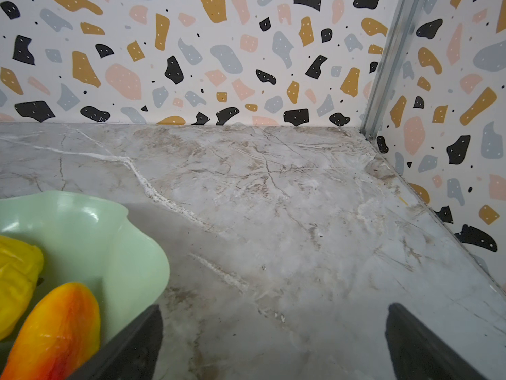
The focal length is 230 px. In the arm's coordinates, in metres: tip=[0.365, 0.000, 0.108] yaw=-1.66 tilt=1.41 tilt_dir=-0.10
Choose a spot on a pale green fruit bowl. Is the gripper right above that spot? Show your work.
Pale green fruit bowl: pixel (97, 251)
Spot straight below the gripper: below the image
Error right in the image ≈ -0.133 m
Error up in the image ≈ 0.070 m
Image right, in the arm's axes = (cos(yaw), sin(yaw)) = (cos(-1.66), sin(-1.66)) = (-0.089, -0.996)
Image up, in the arm's axes = (-sin(yaw), cos(yaw)) = (0.996, -0.089)
Move = error right × image right + error up × image up = -0.133 × (-0.089, -0.996) + 0.070 × (0.996, -0.089) = (0.082, 0.126) m
Target = tip + move = (0.365, 0.000) + (0.082, 0.126) = (0.447, 0.126) m
Distance to move = √(0.082² + 0.126²) = 0.150 m
Lined up (within 0.02 m)? 0.150 ≥ 0.02, so no
